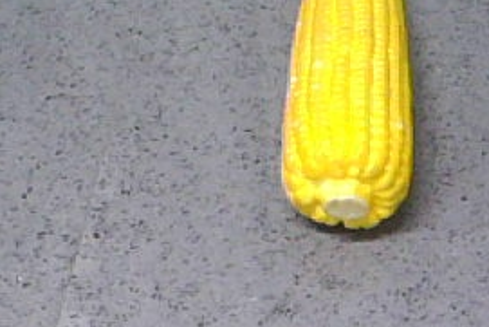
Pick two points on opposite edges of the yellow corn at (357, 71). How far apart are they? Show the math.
Physical size ≈ 4.8 cm
Edge pixels: (291, 71), (408, 71)
Size in pixels = 408 - 291 = 117 px
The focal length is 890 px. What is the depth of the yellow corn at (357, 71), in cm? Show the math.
Depth = focal length · physical size / size in pixels = 890 · 4.8 / 117 = 36.5 cm
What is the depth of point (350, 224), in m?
0.348
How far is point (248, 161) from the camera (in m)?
0.384
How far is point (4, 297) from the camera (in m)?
0.344
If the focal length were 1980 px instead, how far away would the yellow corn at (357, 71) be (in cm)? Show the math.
Depth = focal length · physical size / size in pixels = 1980 · 4.8 / 117 = 81.2 cm
